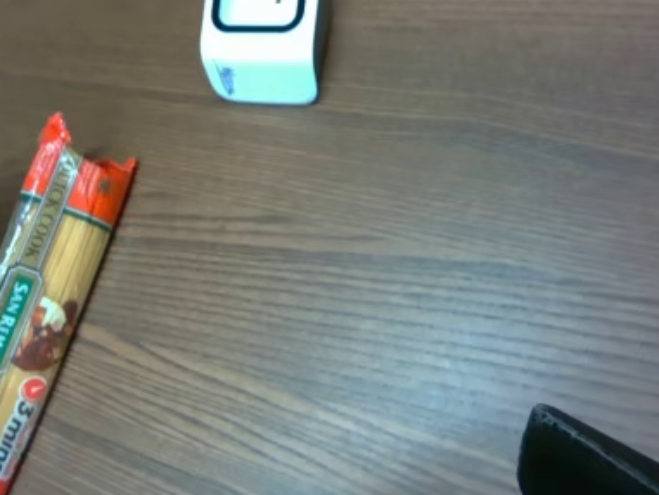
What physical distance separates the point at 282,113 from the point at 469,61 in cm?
14.9

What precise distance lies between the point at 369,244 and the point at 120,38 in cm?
31.8

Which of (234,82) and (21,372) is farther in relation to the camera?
(234,82)

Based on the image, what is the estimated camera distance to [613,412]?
1.172 ft

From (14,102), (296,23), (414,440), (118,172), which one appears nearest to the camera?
(414,440)

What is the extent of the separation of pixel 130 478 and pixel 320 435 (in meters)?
0.138

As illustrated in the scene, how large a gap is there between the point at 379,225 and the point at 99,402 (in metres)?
0.244

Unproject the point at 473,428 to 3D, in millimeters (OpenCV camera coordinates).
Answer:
(86, 111, 364)

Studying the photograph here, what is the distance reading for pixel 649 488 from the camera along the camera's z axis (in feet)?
0.241

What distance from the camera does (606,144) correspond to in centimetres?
41.0

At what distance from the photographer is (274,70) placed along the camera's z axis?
1.367 feet

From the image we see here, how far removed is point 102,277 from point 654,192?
0.396 m

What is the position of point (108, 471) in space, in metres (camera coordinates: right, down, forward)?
(-0.157, 0.159, 0.383)

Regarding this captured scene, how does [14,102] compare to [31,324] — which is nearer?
[31,324]

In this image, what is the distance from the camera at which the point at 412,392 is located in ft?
1.229

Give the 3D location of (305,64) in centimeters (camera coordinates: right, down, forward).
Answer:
(-1.9, -13.4, 41.0)

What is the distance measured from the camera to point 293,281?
409mm

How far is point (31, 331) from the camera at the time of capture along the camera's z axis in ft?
1.253

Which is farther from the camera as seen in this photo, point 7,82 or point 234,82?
point 7,82

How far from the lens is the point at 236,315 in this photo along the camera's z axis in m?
0.407

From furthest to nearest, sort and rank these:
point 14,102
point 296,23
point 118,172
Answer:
point 14,102
point 118,172
point 296,23

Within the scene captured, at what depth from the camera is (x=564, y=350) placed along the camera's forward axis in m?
0.372

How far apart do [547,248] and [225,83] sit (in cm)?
26.5
